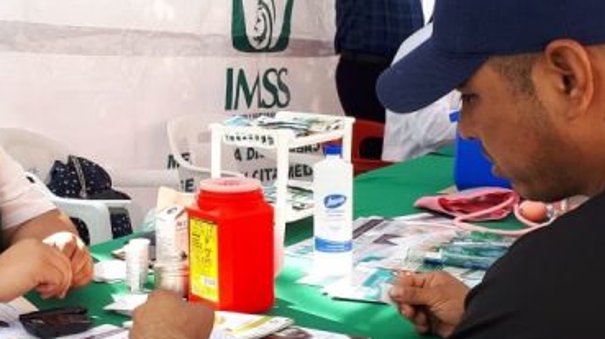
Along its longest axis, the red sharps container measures 0.16 metres.
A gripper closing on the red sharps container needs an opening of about 0.10 metres.
